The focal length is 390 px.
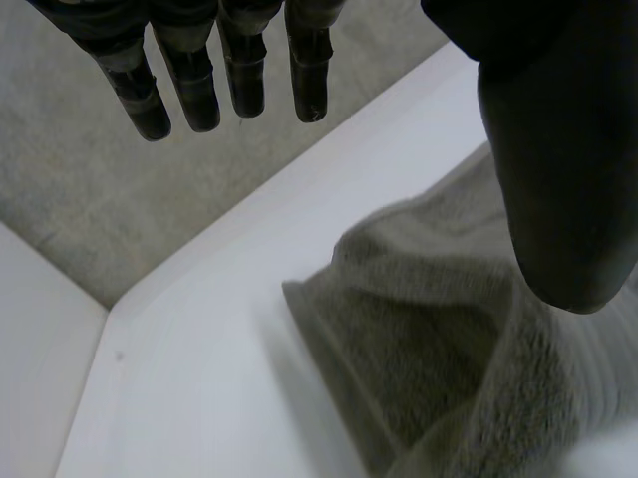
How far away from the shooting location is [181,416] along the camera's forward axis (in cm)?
29.4

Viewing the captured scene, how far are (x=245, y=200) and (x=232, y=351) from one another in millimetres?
365

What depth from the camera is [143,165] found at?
590 mm

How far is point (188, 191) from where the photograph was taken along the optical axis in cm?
62.4

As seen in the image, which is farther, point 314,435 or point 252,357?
point 252,357

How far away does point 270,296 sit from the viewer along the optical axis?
34.7cm

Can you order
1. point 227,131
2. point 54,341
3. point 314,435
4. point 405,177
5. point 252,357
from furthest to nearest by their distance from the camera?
point 227,131
point 54,341
point 405,177
point 252,357
point 314,435

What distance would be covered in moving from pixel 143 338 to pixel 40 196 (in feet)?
0.944

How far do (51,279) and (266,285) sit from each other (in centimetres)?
37.9

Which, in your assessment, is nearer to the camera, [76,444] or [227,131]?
[76,444]

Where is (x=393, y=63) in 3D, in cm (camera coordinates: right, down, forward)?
(12.6, -30.7, 66.7)

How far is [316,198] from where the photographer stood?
1.505 feet

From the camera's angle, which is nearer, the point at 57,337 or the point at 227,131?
the point at 57,337

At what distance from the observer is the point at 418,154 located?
0.396 m

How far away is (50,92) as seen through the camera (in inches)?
20.63

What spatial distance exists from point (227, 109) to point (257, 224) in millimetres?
215

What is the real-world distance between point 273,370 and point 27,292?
399 millimetres

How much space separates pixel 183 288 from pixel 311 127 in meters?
0.340

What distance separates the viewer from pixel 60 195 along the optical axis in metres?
0.567

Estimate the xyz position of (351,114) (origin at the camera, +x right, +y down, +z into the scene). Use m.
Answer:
(0.054, -0.220, 0.670)

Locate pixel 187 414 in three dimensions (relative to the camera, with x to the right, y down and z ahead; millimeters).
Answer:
(-99, 130, 292)

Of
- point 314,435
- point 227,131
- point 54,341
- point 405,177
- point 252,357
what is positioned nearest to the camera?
point 314,435

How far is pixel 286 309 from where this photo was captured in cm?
31.5
